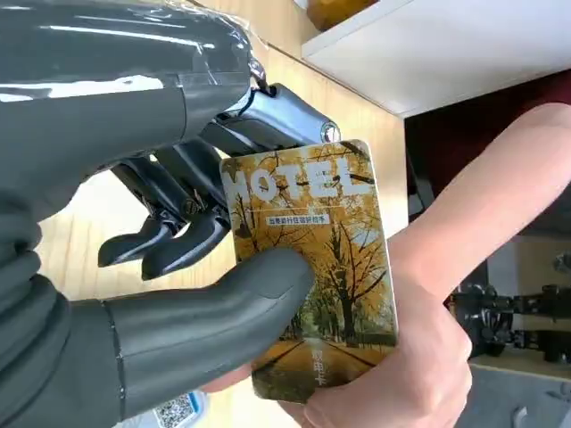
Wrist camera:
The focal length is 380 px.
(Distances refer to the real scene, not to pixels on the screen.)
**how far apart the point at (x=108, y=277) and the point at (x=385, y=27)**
28.3 centimeters

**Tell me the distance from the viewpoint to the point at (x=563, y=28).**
31.2 centimeters

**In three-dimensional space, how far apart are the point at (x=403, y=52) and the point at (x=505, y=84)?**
13.9 centimeters

